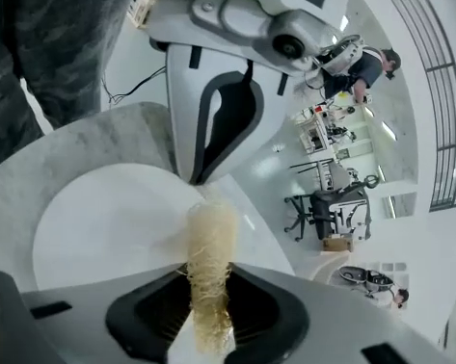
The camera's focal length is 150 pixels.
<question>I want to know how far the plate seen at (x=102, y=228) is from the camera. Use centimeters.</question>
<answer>I'd say 8.0 cm.</answer>
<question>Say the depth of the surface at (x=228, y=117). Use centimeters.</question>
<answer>Approximately 10.7 cm.</answer>
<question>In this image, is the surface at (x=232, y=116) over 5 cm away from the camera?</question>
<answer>Yep.</answer>
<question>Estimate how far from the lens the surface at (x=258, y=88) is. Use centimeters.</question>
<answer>Estimated at 9.1 cm.</answer>
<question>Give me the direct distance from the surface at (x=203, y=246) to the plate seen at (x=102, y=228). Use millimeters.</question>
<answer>They're about 77 mm apart.</answer>
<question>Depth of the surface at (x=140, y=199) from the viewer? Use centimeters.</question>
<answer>Looks like 10.7 cm.</answer>
